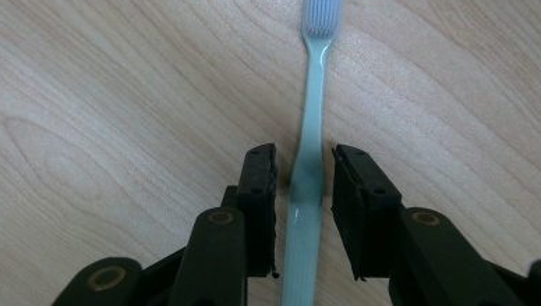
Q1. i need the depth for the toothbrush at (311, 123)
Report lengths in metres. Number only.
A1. 0.106

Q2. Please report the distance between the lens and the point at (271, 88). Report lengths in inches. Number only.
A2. 4.2

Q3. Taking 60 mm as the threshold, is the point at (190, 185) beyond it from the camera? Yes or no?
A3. yes

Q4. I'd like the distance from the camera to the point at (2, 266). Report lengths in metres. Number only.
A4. 0.126

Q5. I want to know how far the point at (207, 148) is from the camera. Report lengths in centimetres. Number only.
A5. 11.2

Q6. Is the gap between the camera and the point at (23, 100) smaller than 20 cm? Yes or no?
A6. yes

